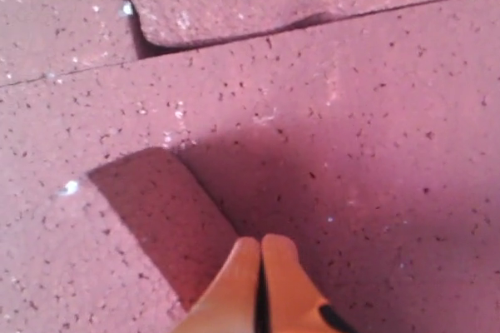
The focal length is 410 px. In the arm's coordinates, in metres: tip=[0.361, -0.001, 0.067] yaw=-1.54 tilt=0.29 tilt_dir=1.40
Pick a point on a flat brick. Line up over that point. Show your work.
Flat brick: at (374, 184)
Where the gripper would land: (288, 218)
Gap right in the image ≈ 0.030 m
Gap up in the image ≈ 0.017 m
Image right, in the arm's axes = (cos(yaw), sin(yaw)) = (cos(-1.54), sin(-1.54)) = (0.031, -1.000)
Image up, in the arm's axes = (-sin(yaw), cos(yaw)) = (1.000, 0.031)
Move = gap right · image right + gap up · image up = 0.030 · (0.031, -1.000) + 0.017 · (1.000, 0.031) = (0.018, -0.029) m
Target = tip + move = (0.361, -0.001) + (0.018, -0.029) = (0.379, -0.030) m
Length of the move = √(0.018² + (-0.029)²) = 0.034 m
Lined up before the move (within 0.02 m)? 0.034 ≥ 0.02, so no
